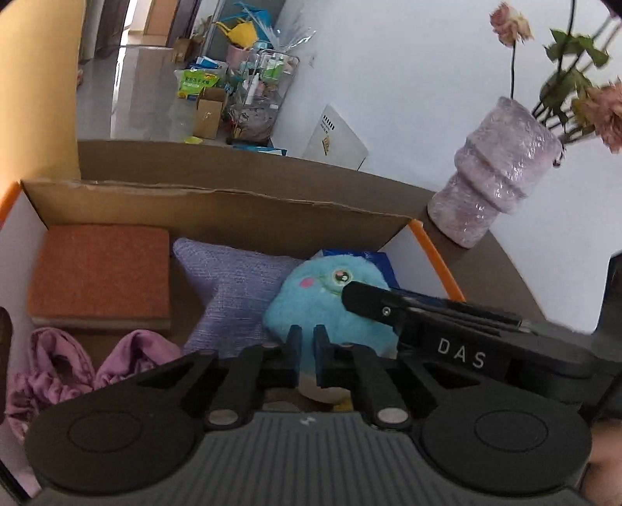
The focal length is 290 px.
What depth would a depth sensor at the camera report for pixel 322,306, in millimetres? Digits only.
168
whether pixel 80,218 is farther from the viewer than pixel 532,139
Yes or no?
no
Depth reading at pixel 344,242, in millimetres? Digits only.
257
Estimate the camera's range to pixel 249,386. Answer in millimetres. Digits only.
70
